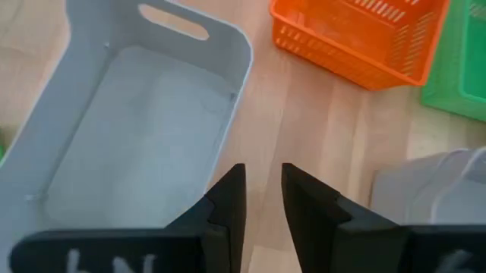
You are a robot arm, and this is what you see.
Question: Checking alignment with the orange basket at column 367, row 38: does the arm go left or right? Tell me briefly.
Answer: right

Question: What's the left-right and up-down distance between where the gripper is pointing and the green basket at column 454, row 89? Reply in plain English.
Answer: Needs 19.8 cm right and 1.4 cm up to point at the green basket at column 454, row 89.

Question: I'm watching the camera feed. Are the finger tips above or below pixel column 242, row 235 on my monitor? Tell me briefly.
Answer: The finger tips appear above pixel column 242, row 235 in the shot.

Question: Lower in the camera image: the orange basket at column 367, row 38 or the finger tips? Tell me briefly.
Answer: In the camera image, the finger tips appear lower than the orange basket at column 367, row 38.

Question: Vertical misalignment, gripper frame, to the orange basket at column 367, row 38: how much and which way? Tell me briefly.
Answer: A correction of 6.1 cm up.

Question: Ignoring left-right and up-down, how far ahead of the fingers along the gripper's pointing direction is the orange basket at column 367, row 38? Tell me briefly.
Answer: Approximately 20.3 cm.

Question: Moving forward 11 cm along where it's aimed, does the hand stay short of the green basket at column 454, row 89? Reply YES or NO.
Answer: YES.

